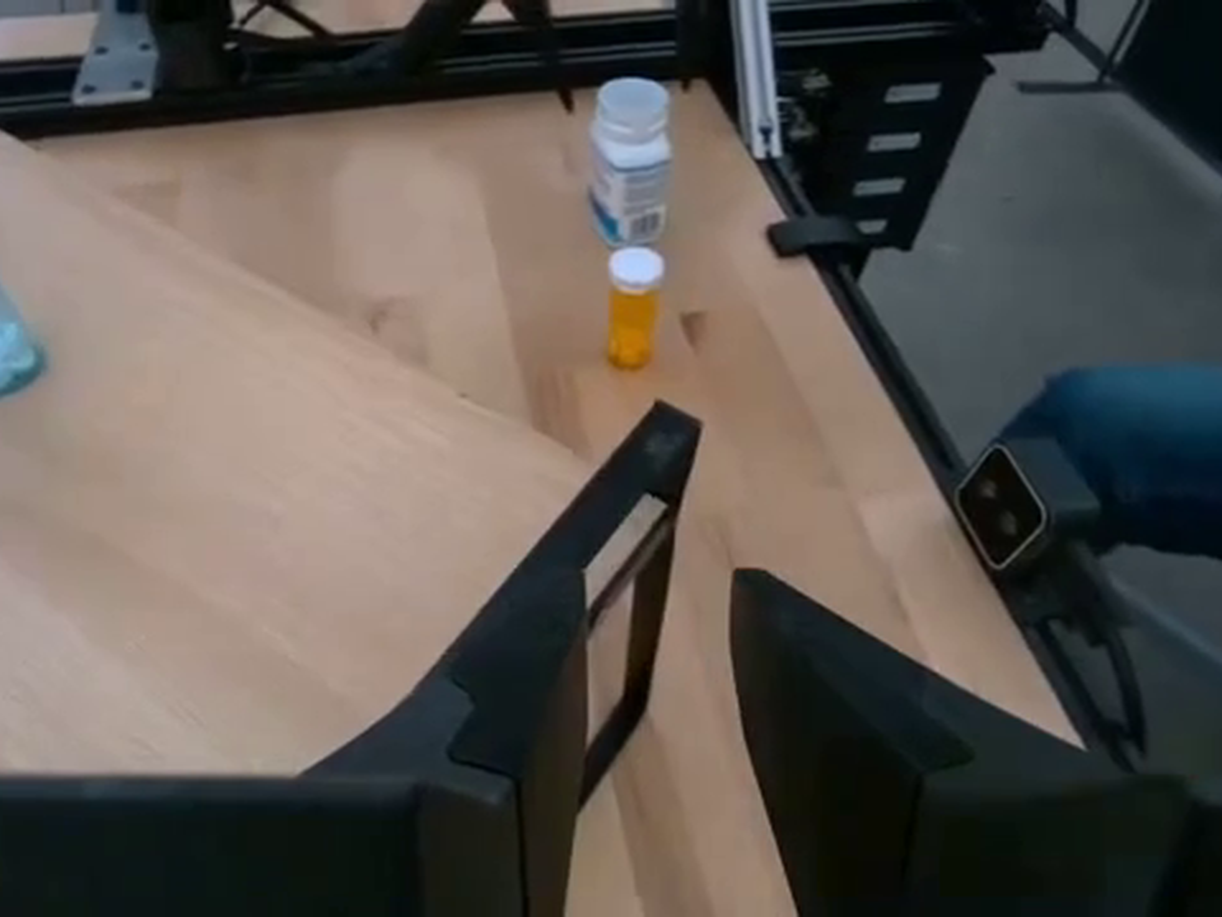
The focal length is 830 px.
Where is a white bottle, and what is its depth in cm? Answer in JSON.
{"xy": [632, 100], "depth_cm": 44.9}
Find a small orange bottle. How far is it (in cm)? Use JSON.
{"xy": [637, 263], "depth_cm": 39.8}
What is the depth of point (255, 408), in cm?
22.8
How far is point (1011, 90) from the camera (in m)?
2.375
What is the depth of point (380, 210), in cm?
52.0
